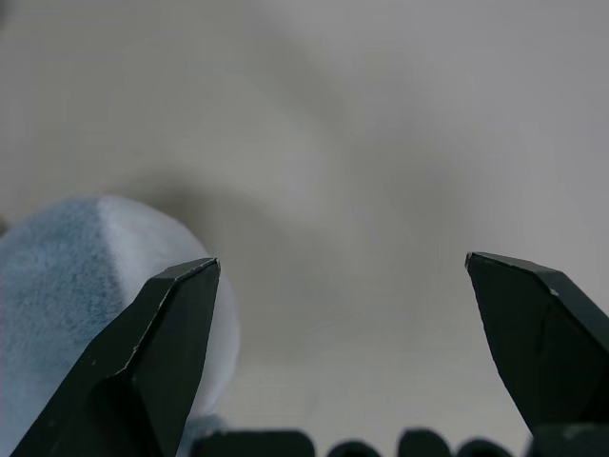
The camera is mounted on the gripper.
What is the distance between the camera and point x=40, y=348? Report lengths in millimetres. Return JSON.
Answer:
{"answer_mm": 99}
Find the real distance, not the image one, between point x=134, y=443 and point x=40, y=348. Report lengths in millimetres. Return JSON.
Answer:
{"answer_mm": 55}
Give the depth of point x=177, y=322 relative to the camera. Report lengths in millimetres. Return JSON.
Answer:
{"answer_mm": 73}
Of the two, point x=104, y=234 and point x=185, y=379, which one is farther back? Return JSON.
Answer:
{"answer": "point x=104, y=234"}
Depth of point x=92, y=327 from the viewer? Report lengths in millimetres. Return JSON.
Answer:
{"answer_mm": 101}
Tell me the distance between the camera and point x=134, y=443. Report lengths in millimetres. Return JSON.
Answer:
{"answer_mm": 63}
Tell me how far into the scene point x=241, y=434 sits, measured from the camera. Report lengths in millimetres. Return JSON.
Answer:
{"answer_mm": 54}
